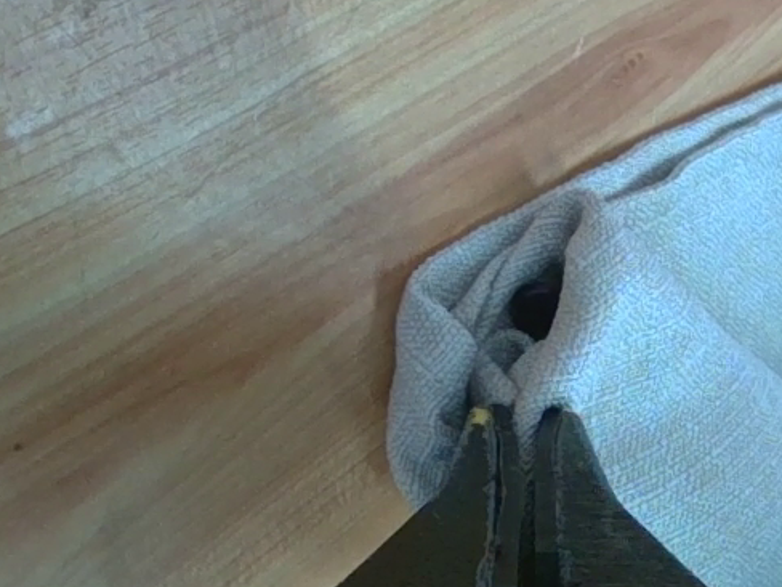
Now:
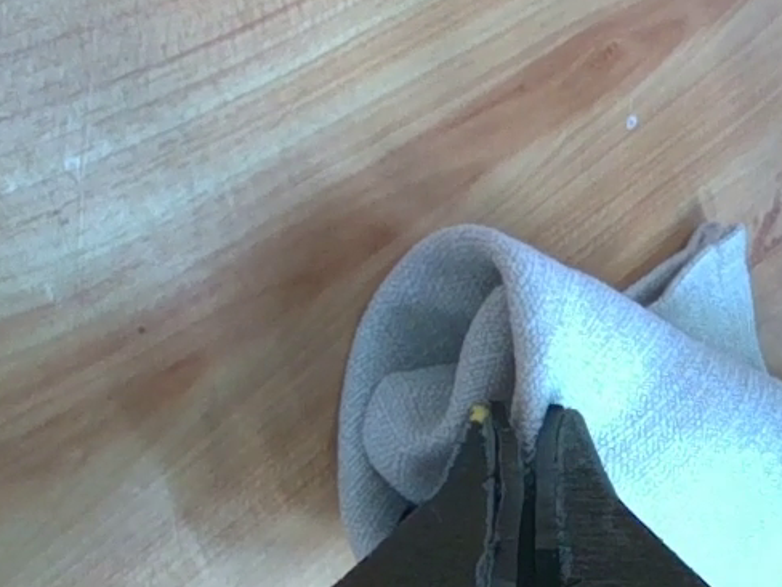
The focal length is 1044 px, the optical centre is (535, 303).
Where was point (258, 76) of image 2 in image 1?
[173, 134]
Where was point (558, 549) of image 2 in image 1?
on the gripper
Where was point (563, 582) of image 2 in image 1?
on the gripper
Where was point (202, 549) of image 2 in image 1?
out of view
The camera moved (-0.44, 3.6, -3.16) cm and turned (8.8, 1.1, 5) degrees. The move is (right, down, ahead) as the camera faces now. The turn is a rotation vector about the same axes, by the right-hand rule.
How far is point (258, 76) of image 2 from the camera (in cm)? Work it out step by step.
Same point in image 1: (173, 134)
Lens distortion: small
Corrected for the turn = (173, 134) rotated by (-8.8, -1.1, -5) degrees = (148, 328)
Shift in y = 328 - 76 = 252 px
Pixels from centre = 328 - 303 = 25 px
Depth = (focal length * move down - pixels from centre * move ahead) / shift = (1044 * 3.6 - 25 * (-3.16)) / 252 = (3758.4 - (-79)) / 252 = 3837.4 / 252 = 15.2 cm
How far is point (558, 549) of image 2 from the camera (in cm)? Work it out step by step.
Same point in image 1: it moves with the camera, so can't triangulate
Depth ~ 9.4 cm
